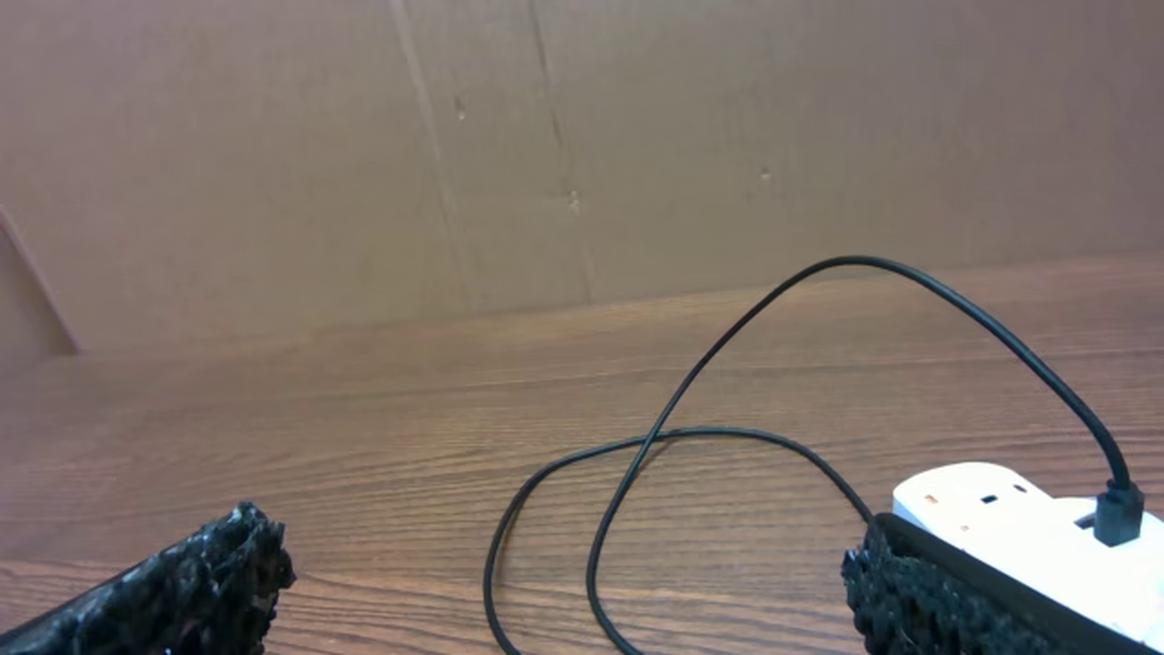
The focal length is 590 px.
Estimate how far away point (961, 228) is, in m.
0.544
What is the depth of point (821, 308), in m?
0.536
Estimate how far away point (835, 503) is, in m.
0.331
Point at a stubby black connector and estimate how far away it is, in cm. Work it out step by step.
Pixel: (1121, 501)
Edges: (1116, 545), (1121, 489)
Size in pixels = √((1121 - 1116)² + (545 - 489)²) = 56 px
Actual size ≈ 2.1 cm
Depth = focal length × actual size / size in pixels = 590 × 2.1 / 56 = 22.1 cm
